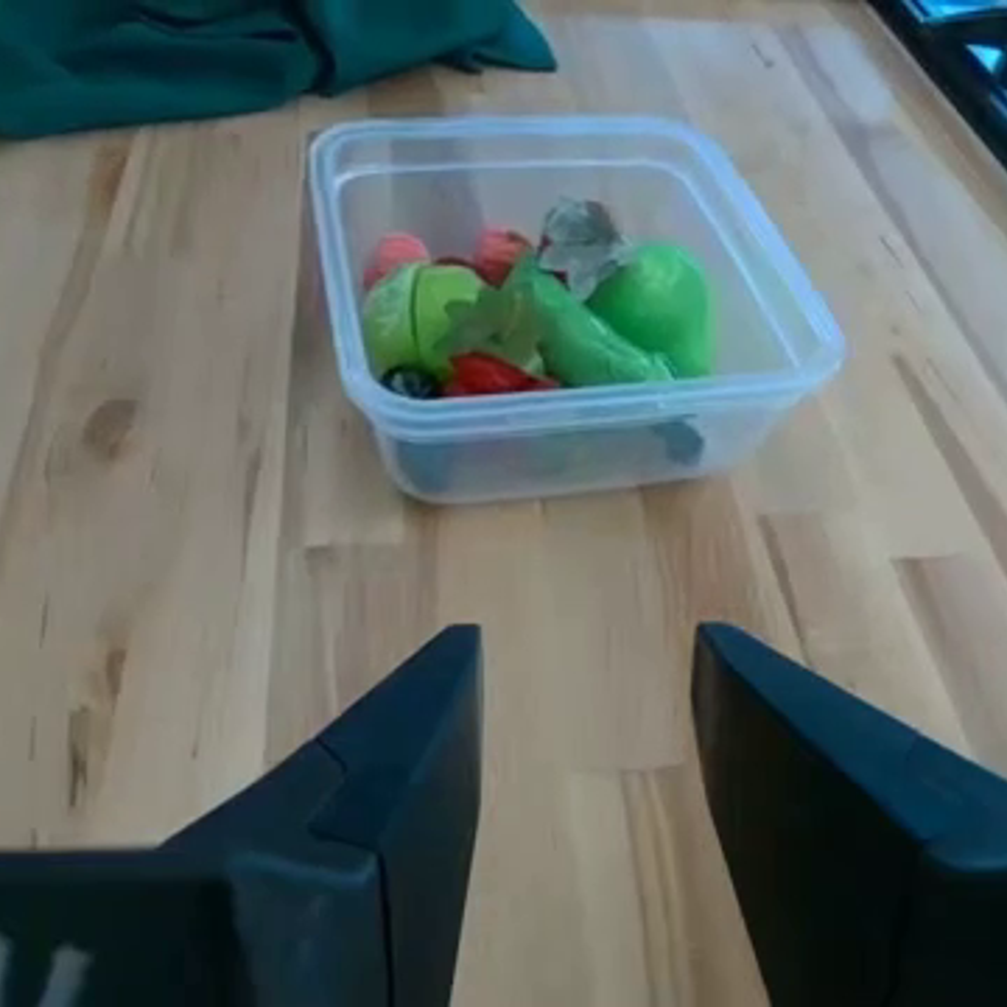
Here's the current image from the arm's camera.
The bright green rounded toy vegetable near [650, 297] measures 4 centimeters across.
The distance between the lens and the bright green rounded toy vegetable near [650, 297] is 35 centimeters.
